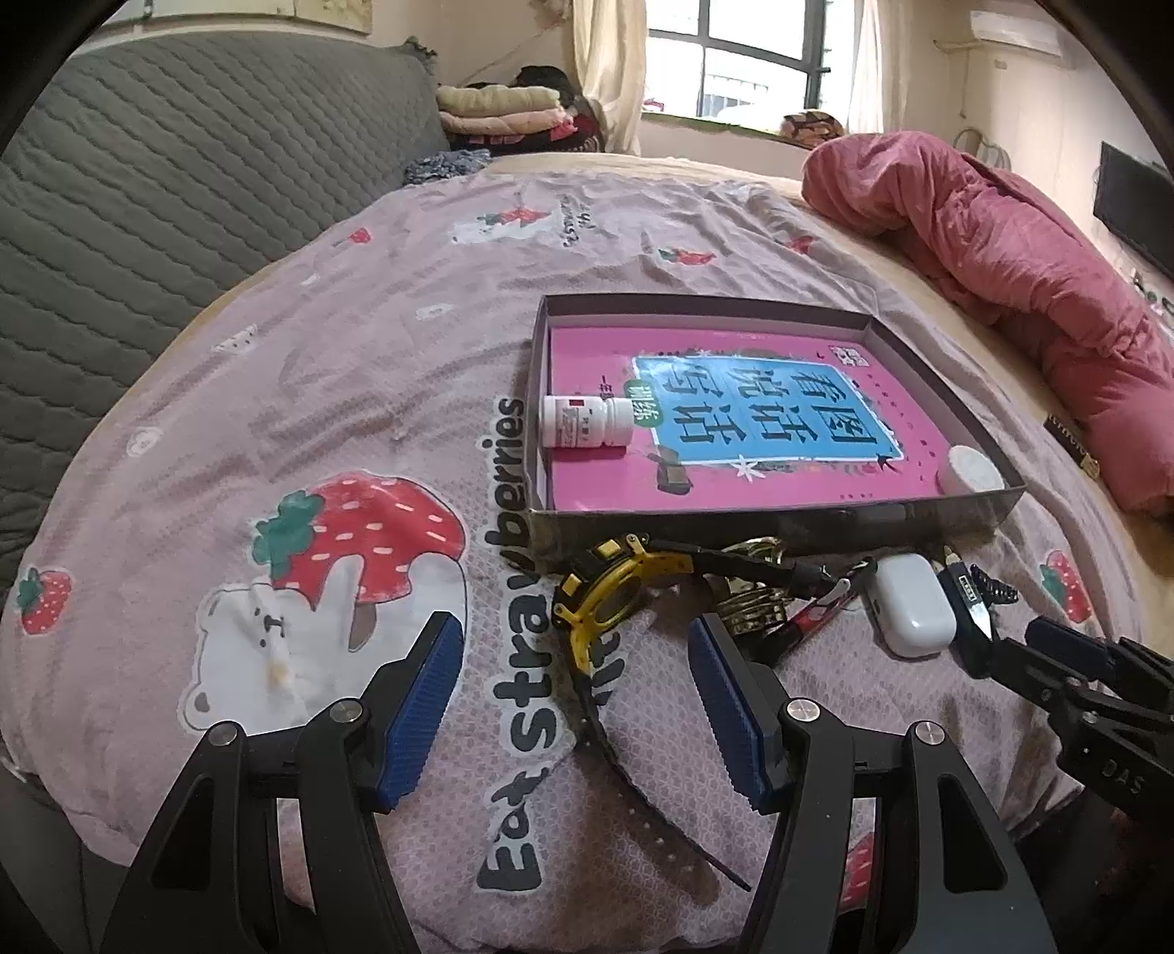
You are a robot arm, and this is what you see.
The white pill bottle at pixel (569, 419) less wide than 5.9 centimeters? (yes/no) Yes.
